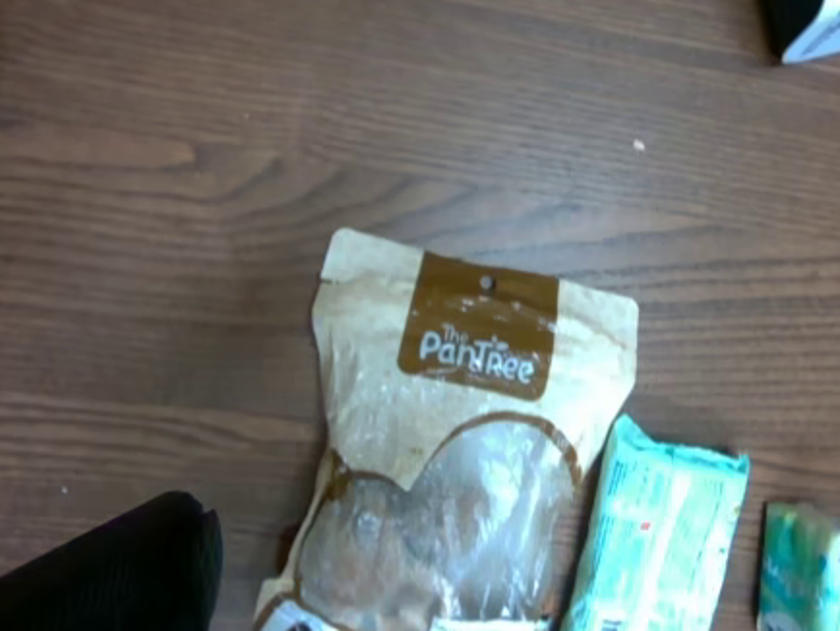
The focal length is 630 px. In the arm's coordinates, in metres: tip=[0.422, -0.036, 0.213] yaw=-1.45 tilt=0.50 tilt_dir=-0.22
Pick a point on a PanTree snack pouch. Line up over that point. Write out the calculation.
PanTree snack pouch: at (477, 355)
Spot straight below the gripper: (431, 389)
Gap right in the picture ≈ 0.021 m
Gap up in the picture ≈ 0.015 m
Picture right, in the arm's axes = (cos(yaw), sin(yaw)) = (cos(-1.45), sin(-1.45)) = (0.121, -0.993)
Picture up, in the arm's axes = (-sin(yaw), cos(yaw)) = (0.993, 0.121)
Move = gap right × picture right + gap up × picture up = 0.021 × (0.121, -0.993) + 0.015 × (0.993, 0.121) = (0.017, -0.019) m
Target = tip + move = (0.422, -0.036) + (0.017, -0.019) = (0.439, -0.055) m
Distance to move = √(0.017² + (-0.019)²) = 0.025 m
Lined up before moving (within 0.02 m)? 0.025 ≥ 0.02, so no
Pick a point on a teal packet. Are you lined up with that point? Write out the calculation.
Teal packet: at (653, 566)
Spot straight below the gripper: (431, 389)
Gap right in the picture ≈ 0.110 m
Gap up in the picture ≈ -0.089 m
Picture right, in the arm's axes = (cos(yaw), sin(yaw)) = (cos(-1.45), sin(-1.45)) = (0.121, -0.993)
Picture up, in the arm's axes = (-sin(yaw), cos(yaw)) = (0.993, 0.121)
Move = gap right × picture right + gap up × picture up = 0.110 × (0.121, -0.993) + (-0.089) × (0.993, 0.121) = (-0.075, -0.120) m
Target = tip + move = (0.422, -0.036) + (-0.075, -0.120) = (0.347, -0.156) m
Distance to move = √((-0.075)² + (-0.120)²) = 0.142 m
Lined up (within 0.02 m)? 0.142 ≥ 0.02, so no
